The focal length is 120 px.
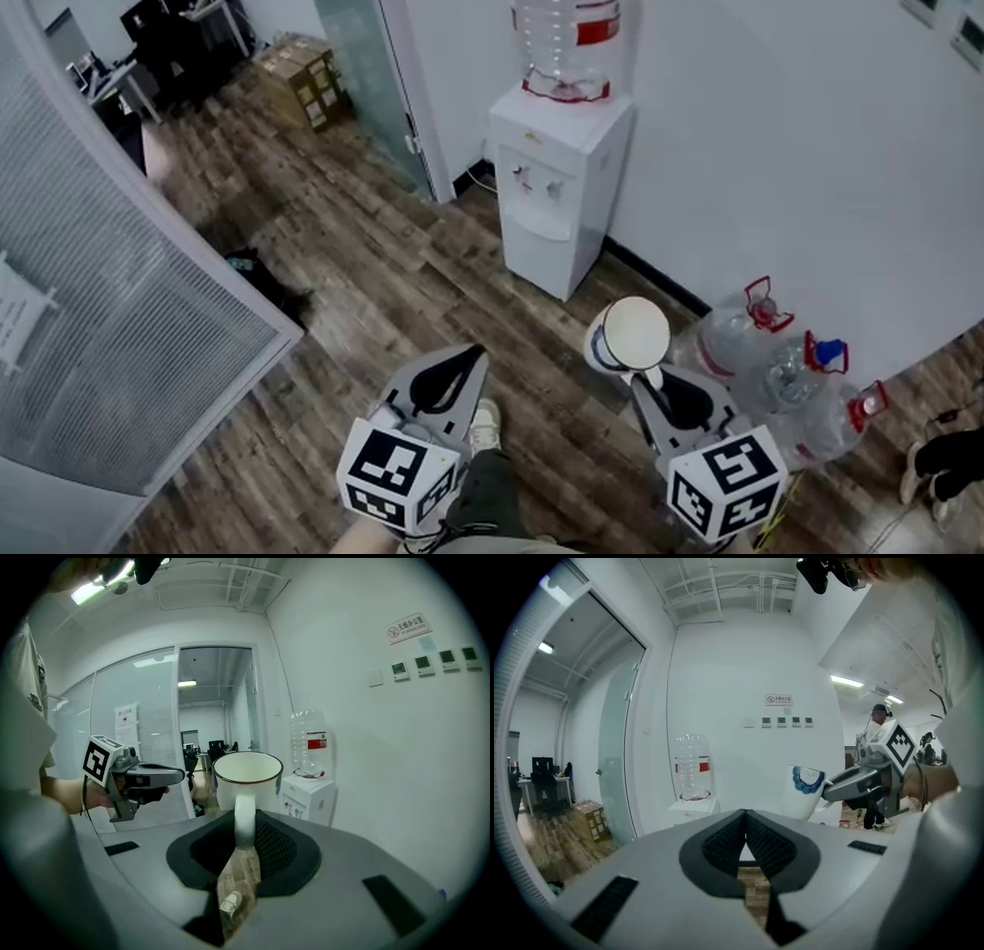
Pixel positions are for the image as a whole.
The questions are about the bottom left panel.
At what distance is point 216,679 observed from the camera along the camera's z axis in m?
3.55

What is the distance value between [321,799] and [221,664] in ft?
12.53

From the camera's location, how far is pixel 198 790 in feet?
9.20

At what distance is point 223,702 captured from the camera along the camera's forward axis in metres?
4.70

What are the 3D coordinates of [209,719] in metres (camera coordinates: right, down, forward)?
(-1.557, -1.472, 4.706)

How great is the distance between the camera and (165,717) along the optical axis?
1.03 m

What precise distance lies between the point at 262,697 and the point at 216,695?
3.81m

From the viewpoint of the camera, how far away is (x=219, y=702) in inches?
182.03

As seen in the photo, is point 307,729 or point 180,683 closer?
point 307,729

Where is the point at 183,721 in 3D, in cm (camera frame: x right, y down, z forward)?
(-267.5, -137.8, 451.1)

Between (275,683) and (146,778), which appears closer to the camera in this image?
(146,778)

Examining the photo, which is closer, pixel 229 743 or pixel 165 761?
pixel 165 761

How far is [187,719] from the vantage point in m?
4.53

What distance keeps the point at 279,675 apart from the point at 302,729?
95.2 cm

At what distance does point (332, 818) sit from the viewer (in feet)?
2.46

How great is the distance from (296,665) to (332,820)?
1430mm

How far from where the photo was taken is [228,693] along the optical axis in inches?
168.97
